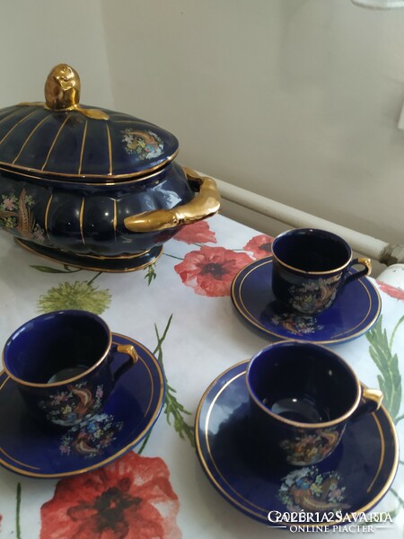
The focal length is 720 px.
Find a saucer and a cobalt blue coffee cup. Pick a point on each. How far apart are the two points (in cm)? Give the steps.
Saucer: pixel (286, 481), depth ≈ 40.6 cm
Cobalt blue coffee cup: pixel (303, 402), depth ≈ 45.8 cm
Gap in the image plane ≈ 3.9 cm
Depth gap = 45.8 − 40.6 = 5.2 cm
Straight-line distance = √(gap in the image plane² + depth gap²) = √(3.9² + 5.2²) = 6.5 cm
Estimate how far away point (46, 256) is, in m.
0.609
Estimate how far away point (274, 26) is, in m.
0.707
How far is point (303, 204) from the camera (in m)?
0.799
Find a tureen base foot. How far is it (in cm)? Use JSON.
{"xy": [92, 260], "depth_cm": 58.0}
